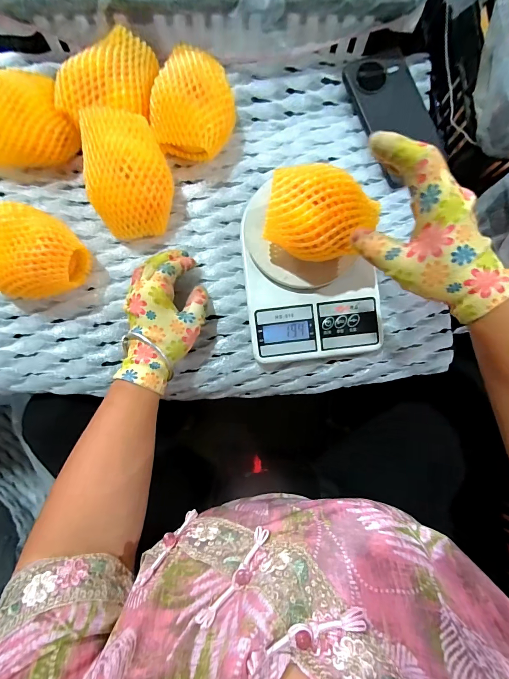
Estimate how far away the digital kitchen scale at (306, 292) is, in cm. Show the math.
Edge pixels: (271, 179), (271, 364)
Real size ~ 21.9 cm
Size in the image = 364 - 179 = 185 px
Focal length ~ 320 px
Depth = focal length * real size / size in the image = 320 * 21.9 / 185 = 37.9 cm
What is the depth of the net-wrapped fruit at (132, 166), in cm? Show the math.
Edge pixels: (109, 107), (130, 241)
Real size ~ 15.3 cm
Size in the image = sqrt((130 - 109)**2 + (241 - 107)**2) = 136 px
Depth = focal length * real size / size in the image = 320 * 15.3 / 136 = 36.0 cm
